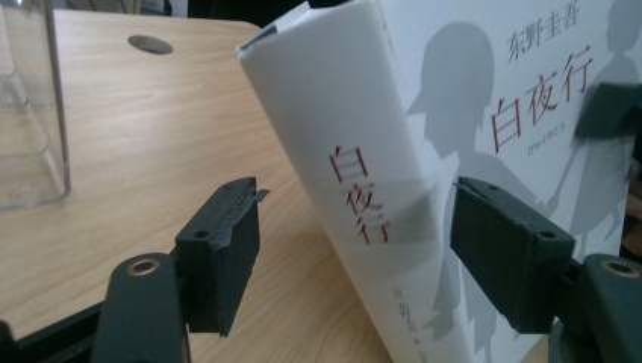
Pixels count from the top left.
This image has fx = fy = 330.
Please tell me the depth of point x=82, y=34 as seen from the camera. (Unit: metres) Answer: 0.356
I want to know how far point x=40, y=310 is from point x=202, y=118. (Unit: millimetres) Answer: 207
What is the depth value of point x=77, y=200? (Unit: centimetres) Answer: 20.5
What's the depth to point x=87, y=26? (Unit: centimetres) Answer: 37.1
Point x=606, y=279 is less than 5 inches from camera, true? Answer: Yes
